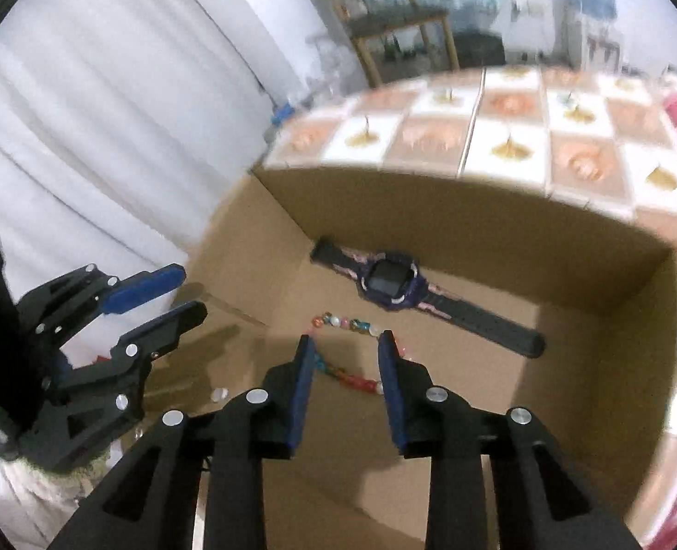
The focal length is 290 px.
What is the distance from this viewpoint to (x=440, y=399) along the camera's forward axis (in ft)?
0.244

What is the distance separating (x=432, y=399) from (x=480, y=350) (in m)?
0.139

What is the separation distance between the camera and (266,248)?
0.844 ft

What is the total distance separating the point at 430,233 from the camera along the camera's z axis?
0.629 feet

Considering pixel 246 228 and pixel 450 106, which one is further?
pixel 450 106

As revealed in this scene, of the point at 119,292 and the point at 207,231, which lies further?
the point at 207,231

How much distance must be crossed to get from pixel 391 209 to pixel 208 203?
124.4 cm

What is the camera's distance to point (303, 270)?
29.1cm

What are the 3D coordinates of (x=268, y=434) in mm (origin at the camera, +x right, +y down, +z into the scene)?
(-20, 44, 68)

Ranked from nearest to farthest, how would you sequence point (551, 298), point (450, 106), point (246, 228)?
point (551, 298) → point (246, 228) → point (450, 106)

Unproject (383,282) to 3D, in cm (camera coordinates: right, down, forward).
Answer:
(3.7, 0.6, 23.4)

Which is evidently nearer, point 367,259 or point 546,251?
point 546,251

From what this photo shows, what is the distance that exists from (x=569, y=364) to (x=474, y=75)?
43.2cm

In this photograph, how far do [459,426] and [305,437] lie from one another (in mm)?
188

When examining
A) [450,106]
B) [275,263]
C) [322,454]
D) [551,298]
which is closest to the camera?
[551,298]

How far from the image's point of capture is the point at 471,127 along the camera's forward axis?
11.50 inches

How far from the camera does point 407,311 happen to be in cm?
22.6

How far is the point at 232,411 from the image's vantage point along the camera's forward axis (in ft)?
0.237

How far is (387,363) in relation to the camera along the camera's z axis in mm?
95

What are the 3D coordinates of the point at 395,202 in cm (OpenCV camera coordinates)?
(3.8, -4.8, 18.2)

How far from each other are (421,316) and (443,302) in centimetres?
2.0

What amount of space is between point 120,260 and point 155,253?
172 mm

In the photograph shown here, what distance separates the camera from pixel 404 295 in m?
0.222
